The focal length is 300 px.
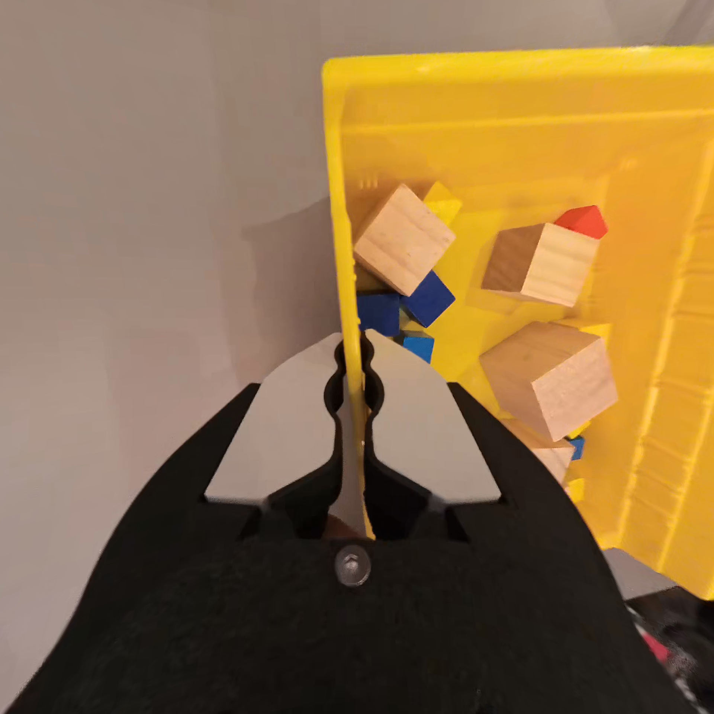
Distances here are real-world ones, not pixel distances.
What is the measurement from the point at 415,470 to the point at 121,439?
0.688 ft

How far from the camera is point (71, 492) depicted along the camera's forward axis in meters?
0.20

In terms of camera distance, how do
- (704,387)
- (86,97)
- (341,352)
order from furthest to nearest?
(704,387), (86,97), (341,352)

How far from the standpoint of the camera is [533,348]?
0.19m

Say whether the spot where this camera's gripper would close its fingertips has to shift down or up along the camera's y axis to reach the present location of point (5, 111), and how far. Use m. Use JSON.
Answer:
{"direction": "up", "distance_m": 0.103}

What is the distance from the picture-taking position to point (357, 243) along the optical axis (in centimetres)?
14.4

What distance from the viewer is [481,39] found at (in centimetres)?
16.3

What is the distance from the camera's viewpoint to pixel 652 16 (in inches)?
6.90

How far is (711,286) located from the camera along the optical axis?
161mm

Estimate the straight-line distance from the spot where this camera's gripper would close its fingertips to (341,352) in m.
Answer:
0.03

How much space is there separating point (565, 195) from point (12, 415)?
1.189 feet

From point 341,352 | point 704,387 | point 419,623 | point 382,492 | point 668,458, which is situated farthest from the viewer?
point 668,458

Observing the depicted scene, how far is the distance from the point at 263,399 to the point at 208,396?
12.9 centimetres

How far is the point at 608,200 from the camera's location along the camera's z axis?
0.19 meters

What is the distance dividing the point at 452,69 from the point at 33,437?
0.909ft

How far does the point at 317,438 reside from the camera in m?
0.08

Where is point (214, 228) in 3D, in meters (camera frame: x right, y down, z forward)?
(-0.080, -0.072, 0.167)

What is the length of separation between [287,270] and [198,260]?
1.95 inches

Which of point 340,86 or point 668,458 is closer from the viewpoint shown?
point 340,86

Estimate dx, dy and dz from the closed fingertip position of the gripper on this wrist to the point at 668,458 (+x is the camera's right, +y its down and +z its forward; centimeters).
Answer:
(20.3, 7.5, 5.1)

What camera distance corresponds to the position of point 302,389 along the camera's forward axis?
0.303ft

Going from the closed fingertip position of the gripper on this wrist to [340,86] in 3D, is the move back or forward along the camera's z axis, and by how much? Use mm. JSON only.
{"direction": "back", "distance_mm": 65}

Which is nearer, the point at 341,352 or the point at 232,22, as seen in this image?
the point at 341,352

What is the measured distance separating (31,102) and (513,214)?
0.838 ft

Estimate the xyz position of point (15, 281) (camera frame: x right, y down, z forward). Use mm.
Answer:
(-180, -40, 158)

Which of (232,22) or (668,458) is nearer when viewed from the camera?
(232,22)

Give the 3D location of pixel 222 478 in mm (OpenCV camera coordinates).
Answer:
(-30, 27, 67)
